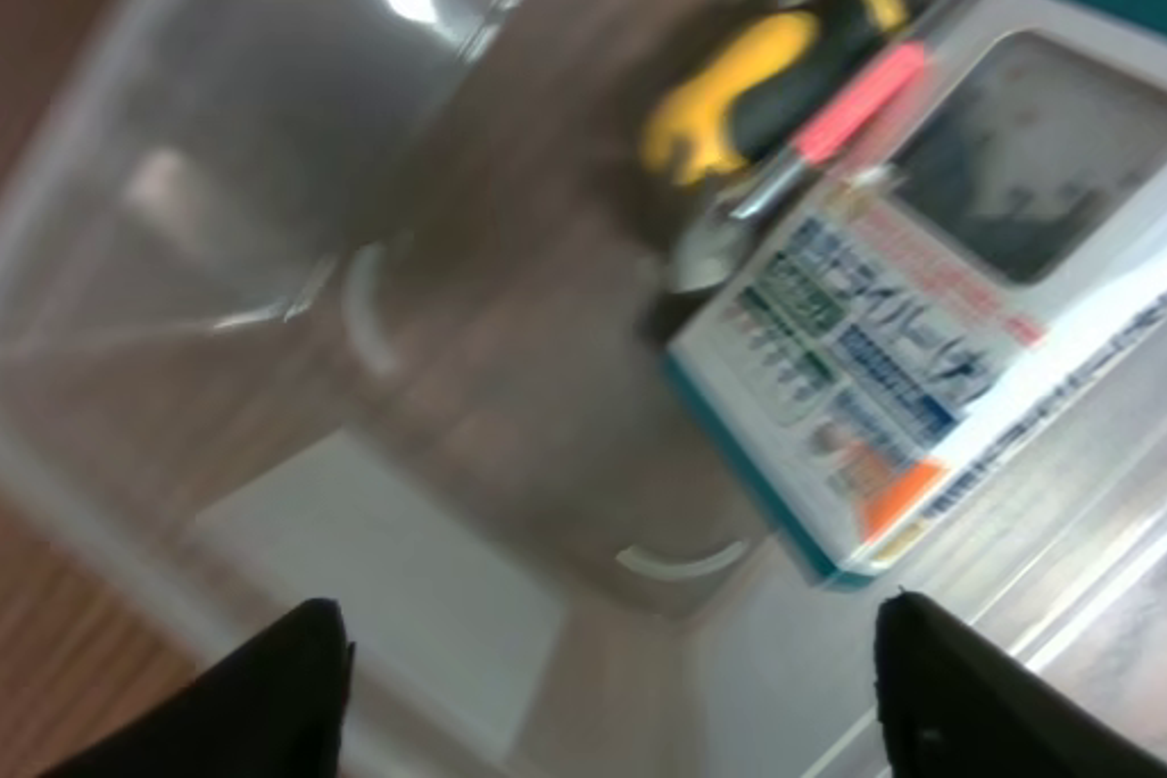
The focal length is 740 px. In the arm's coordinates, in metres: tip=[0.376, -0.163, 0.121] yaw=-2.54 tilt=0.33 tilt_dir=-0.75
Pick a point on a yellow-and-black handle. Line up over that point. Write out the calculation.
Yellow-and-black handle: at (735, 110)
Going straight down, the gripper lands at: (667, 425)
Error right in the image ~ 0.016 m
Error up in the image ~ 0.084 m
Image right, in the arm's axes = (cos(yaw), sin(yaw)) = (cos(-2.54), sin(-2.54)) = (-0.824, -0.566)
Image up, in the arm's axes = (-sin(yaw), cos(yaw)) = (0.566, -0.824)
Move = error right * image right + error up * image up = 0.016 * (-0.824, -0.566) + 0.084 * (0.566, -0.824) = (0.034, -0.078) m
Goal = tip + move = (0.376, -0.163) + (0.034, -0.078) = (0.410, -0.241) m
Length of the move = sqrt(0.034**2 + (-0.078)**2) = 0.085 m
Lined up to begin with (within 0.02 m)? 0.085 >= 0.02, so no
